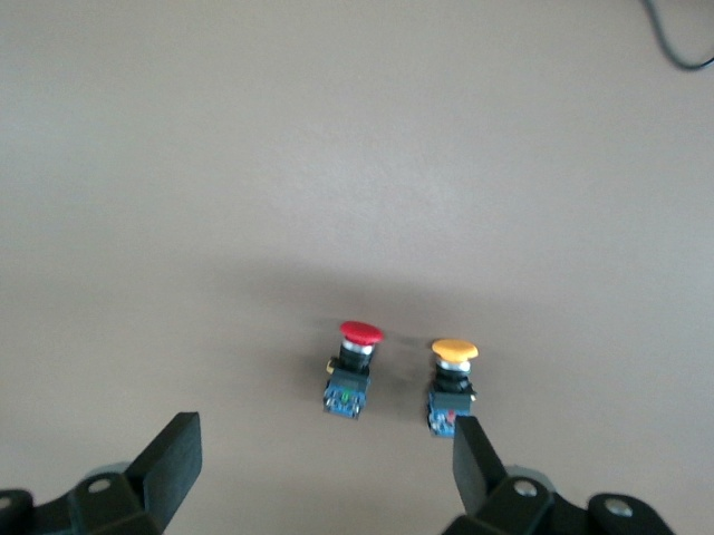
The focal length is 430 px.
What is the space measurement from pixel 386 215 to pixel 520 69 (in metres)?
0.170

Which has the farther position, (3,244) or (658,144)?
(3,244)

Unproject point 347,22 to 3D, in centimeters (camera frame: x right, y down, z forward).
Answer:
(-1.1, -21.3, 37.0)

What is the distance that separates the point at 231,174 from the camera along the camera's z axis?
38.5cm

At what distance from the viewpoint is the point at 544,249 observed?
1.250ft

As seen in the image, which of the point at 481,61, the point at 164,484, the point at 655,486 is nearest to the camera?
the point at 164,484

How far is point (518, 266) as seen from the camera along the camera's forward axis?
38.3cm

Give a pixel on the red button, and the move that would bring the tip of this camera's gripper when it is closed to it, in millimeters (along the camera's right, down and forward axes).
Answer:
(355,373), offset (7, 30, 206)

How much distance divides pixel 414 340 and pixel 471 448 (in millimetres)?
270

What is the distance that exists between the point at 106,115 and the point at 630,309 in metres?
0.501

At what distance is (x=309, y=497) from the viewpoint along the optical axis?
40.8 centimetres

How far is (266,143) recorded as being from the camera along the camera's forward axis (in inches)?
15.02

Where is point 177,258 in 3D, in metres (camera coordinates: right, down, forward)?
(-0.166, -0.010, 0.393)

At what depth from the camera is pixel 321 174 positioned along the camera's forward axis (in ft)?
1.254

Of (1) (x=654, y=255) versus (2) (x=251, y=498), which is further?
(2) (x=251, y=498)

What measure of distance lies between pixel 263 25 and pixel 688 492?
1.870 feet

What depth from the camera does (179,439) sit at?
131 millimetres

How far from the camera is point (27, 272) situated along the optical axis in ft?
1.310
